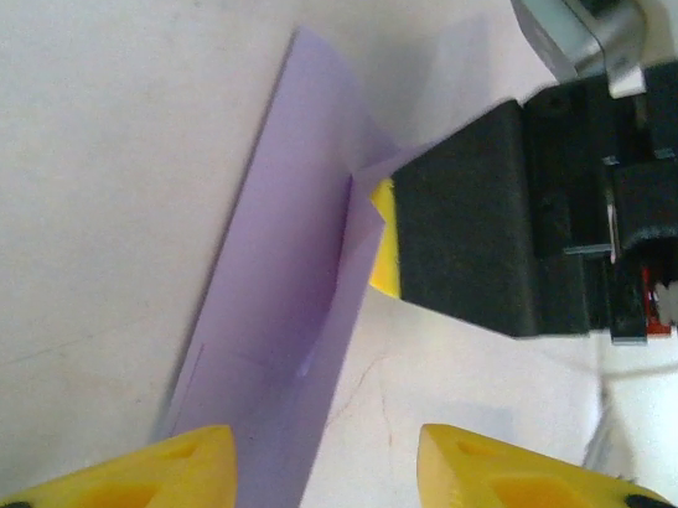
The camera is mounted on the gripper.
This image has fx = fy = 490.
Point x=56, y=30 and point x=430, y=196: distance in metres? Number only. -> 0.095
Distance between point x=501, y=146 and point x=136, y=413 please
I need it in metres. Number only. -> 0.108
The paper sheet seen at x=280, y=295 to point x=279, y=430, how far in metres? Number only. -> 0.041
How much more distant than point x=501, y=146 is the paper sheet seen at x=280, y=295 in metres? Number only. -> 0.023
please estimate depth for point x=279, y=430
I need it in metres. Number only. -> 0.144
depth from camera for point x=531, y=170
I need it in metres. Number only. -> 0.125
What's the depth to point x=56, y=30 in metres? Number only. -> 0.095
